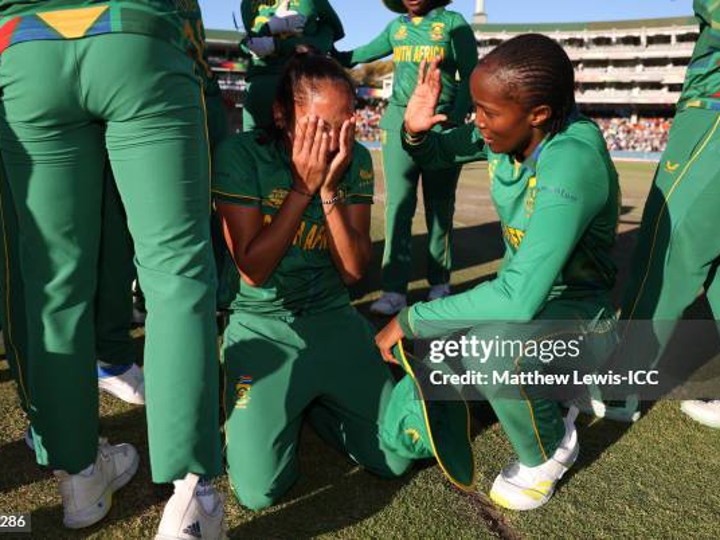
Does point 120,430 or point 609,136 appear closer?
point 120,430

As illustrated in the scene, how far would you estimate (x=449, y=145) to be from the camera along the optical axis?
2.73 m

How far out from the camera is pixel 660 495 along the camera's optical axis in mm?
2161

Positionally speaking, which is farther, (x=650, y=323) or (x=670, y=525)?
(x=650, y=323)

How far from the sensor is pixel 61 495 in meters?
1.91

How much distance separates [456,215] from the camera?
25.2 ft

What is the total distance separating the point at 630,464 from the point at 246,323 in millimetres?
1604

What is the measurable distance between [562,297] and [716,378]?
138 centimetres

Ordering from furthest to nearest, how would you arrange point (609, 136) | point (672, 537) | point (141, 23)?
point (609, 136)
point (672, 537)
point (141, 23)

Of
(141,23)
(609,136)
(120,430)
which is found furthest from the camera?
(609,136)

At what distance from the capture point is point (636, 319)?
271cm

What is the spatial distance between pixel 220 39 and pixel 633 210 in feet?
160

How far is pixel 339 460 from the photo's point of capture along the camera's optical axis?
237cm

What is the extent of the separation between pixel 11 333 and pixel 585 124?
6.64 ft

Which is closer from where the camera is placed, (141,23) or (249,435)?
(141,23)

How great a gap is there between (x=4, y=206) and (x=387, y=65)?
72.3 m

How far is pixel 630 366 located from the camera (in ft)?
9.17

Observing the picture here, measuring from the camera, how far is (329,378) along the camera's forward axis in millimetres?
2320

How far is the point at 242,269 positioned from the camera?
2174 mm

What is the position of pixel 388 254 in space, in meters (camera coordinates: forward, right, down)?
(4.06, 0.20, -0.11)

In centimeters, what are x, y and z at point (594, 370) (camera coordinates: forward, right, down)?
(241, 94, 40)

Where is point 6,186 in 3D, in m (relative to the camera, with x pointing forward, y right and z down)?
(1.74, -1.06, -0.25)

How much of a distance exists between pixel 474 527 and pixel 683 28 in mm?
62255
